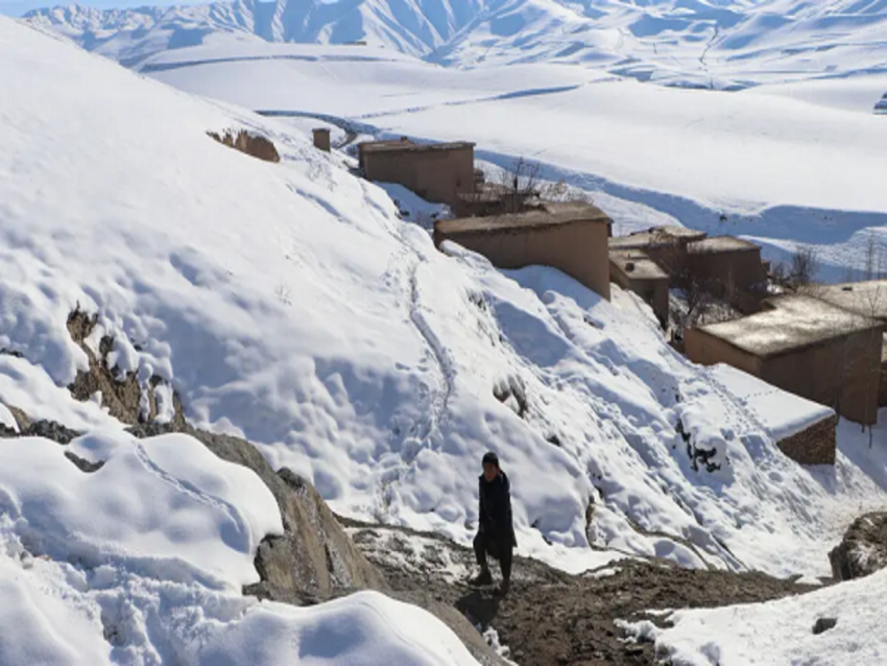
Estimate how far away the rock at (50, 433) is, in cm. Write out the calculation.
Endpoints: (30, 424), (80, 435)
True size ≈ 28.4 cm
Size in the image = √((80 - 30)² + (435 - 424)²) = 51 px
Focal length ≈ 960 px
Distance = focal length · true size / size in the image = 960 · 28.4 / 51 = 534.6 cm
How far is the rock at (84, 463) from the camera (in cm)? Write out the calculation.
Endpoints: (64, 453), (104, 464)
True size ≈ 20.4 cm
Size in the image = √((104 - 64)² + (464 - 453)²) = 41 px
Distance = focal length · true size / size in the image = 960 · 20.4 / 41 = 477.7 cm
